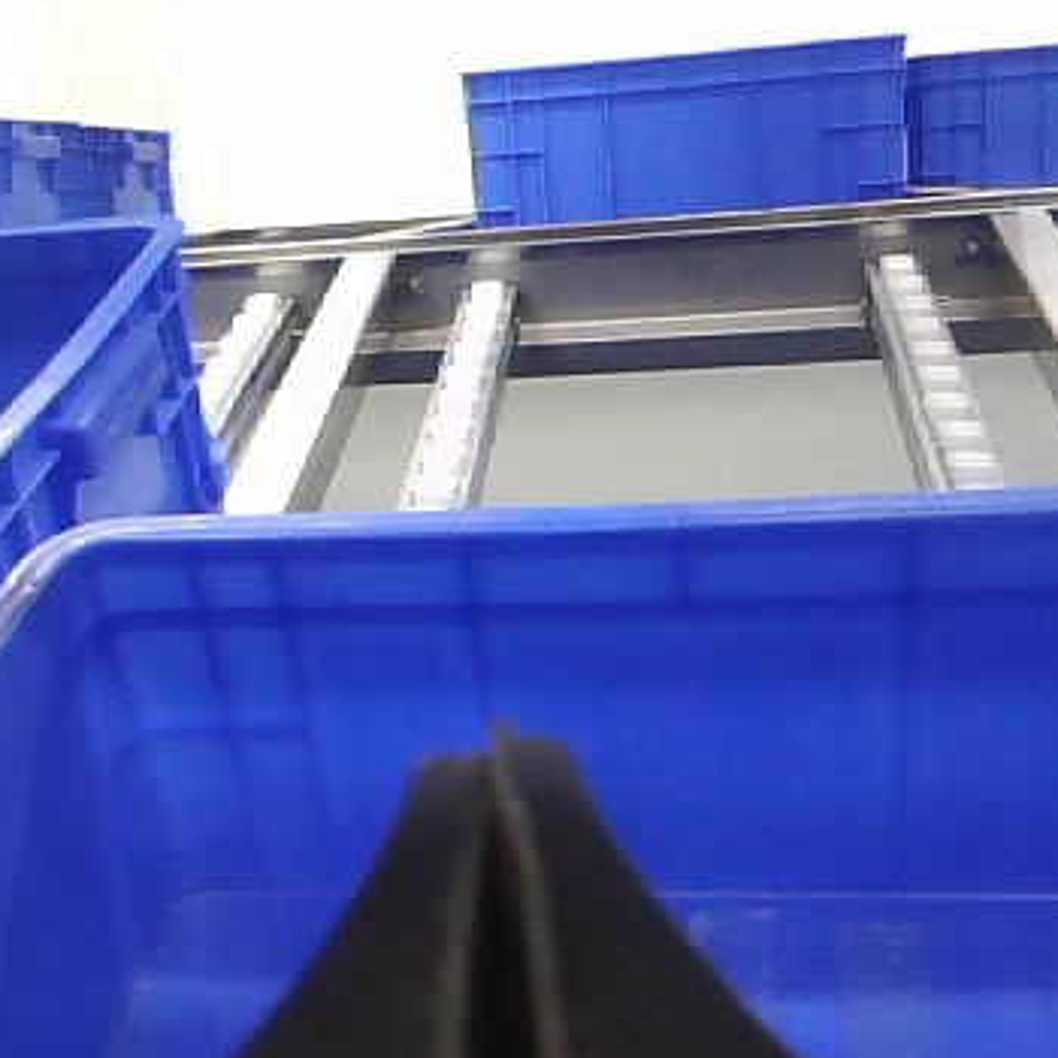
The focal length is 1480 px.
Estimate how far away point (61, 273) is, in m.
0.771
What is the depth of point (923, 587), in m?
0.452
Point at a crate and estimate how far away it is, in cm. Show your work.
Location: (757, 125)
Edge pixels: (474, 151), (901, 116)
Size in pixels = √((901 - 474)² + (151 - 116)²) = 428 px
True size ≈ 37.8 cm
Depth = focal length · true size / size in pixels = 1480 · 37.8 / 428 = 130.7 cm
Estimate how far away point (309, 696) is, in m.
0.500
